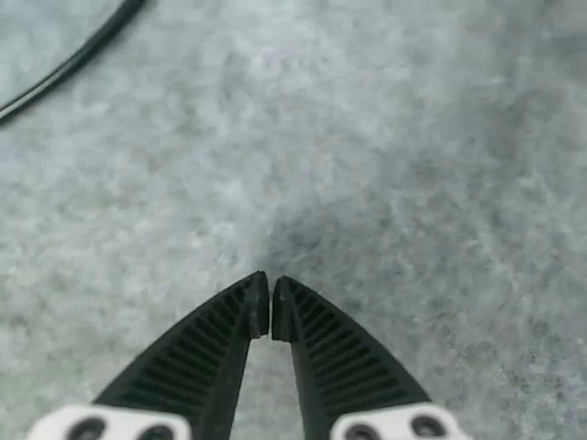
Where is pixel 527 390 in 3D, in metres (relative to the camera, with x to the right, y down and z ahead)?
(0.077, 0.059, 0.142)

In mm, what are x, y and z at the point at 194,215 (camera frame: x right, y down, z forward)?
(-31, -1, 121)

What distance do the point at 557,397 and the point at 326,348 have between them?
0.101 meters

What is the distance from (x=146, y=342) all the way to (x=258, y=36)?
0.096 meters

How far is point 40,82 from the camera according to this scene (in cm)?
10.8

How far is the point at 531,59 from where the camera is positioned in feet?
0.385

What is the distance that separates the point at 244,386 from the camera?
134mm

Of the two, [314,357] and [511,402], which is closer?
[314,357]

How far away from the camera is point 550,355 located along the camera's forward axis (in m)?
0.140

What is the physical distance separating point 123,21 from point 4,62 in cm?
3.4

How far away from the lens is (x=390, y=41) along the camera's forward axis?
0.372 feet

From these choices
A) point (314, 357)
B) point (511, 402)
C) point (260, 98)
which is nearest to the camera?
point (314, 357)

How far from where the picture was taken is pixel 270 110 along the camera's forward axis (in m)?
0.115

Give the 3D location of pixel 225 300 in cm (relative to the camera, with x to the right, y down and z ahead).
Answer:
(-2.1, 2.1, 11.1)

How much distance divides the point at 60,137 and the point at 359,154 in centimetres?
8.3

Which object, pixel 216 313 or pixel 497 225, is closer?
pixel 216 313

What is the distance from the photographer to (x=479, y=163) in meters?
0.123

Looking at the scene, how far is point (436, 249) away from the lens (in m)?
0.128

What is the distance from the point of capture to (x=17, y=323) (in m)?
0.124

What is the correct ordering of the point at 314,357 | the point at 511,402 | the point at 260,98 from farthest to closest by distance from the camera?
the point at 511,402, the point at 260,98, the point at 314,357

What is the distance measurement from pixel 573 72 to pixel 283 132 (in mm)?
85

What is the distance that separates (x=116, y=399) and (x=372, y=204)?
0.082 metres
